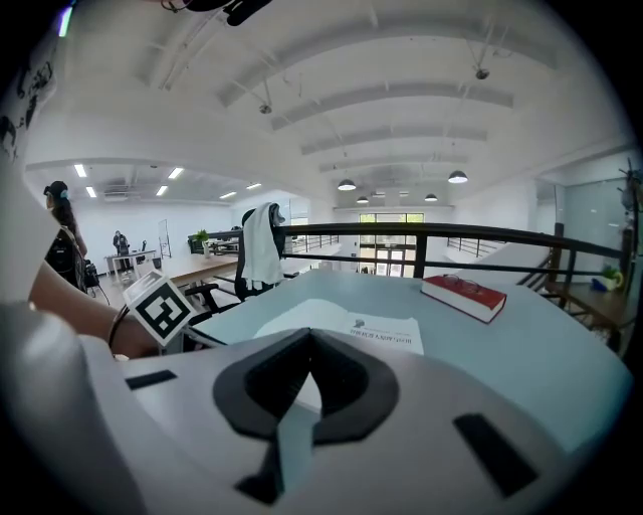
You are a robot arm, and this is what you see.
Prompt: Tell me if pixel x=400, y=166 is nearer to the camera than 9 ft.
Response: no

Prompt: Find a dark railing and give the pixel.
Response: x=423, y=236

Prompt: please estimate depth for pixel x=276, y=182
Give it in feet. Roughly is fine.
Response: around 12 ft

